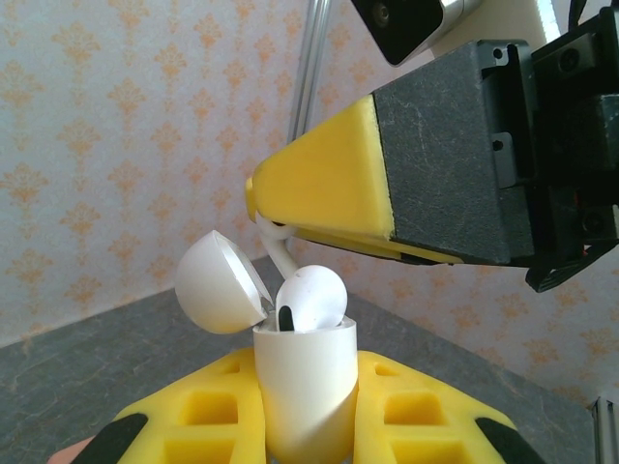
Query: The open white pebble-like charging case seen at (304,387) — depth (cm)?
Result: 7.5 cm
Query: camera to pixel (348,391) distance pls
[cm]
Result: 7.9 cm
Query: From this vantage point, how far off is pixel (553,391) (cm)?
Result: 69.4 cm
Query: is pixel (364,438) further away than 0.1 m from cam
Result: Nope
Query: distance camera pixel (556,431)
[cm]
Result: 55.9 cm
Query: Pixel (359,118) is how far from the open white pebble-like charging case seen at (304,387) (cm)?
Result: 6.0 cm
